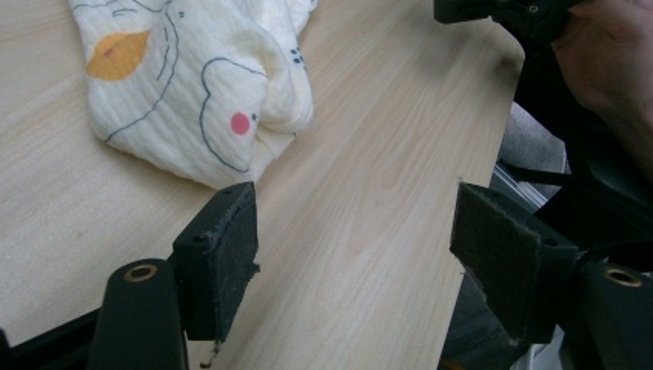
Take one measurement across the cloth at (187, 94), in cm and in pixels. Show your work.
True size ≈ 10.1 cm
Edge pixels: (87, 94), (311, 94)
Apparent size = 311 − 87 = 224 px
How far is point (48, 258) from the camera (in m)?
0.12
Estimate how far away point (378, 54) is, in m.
0.27
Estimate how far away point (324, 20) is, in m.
0.26
